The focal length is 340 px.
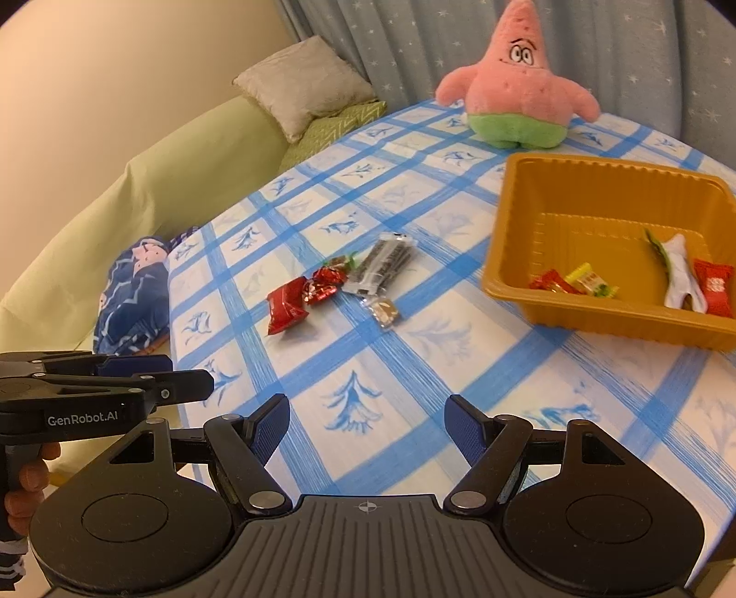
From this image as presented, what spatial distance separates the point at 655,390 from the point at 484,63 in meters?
0.469

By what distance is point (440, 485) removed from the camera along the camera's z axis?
21.1 centimetres

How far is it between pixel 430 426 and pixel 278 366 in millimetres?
159

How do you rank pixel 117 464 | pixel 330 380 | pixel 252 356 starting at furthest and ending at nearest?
pixel 252 356, pixel 330 380, pixel 117 464

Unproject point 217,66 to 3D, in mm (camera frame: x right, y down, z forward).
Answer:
(-683, -1151, 1154)

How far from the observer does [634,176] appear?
25.7 centimetres

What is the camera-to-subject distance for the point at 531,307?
24.0cm

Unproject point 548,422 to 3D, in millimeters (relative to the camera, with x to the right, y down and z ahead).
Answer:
(129, 74, 213)

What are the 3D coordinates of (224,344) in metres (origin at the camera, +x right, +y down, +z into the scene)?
(-0.164, 0.030, 0.371)

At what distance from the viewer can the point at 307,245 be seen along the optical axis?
441 mm

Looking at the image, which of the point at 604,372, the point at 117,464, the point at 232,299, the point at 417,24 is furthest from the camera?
the point at 417,24

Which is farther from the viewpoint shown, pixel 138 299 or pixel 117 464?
pixel 138 299

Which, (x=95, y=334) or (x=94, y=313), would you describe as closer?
(x=95, y=334)

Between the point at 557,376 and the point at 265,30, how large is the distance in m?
1.799

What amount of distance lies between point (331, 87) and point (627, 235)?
48.59 inches

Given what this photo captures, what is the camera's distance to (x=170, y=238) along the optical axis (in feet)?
4.011

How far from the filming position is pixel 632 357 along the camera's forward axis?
0.703ft

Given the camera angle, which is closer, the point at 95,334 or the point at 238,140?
the point at 95,334

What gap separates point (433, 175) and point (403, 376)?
32.2 cm

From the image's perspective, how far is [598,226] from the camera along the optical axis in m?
0.304

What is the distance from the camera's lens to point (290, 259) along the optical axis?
0.435m

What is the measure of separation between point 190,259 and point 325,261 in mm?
292

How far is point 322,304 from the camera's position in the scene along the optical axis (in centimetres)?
36.1
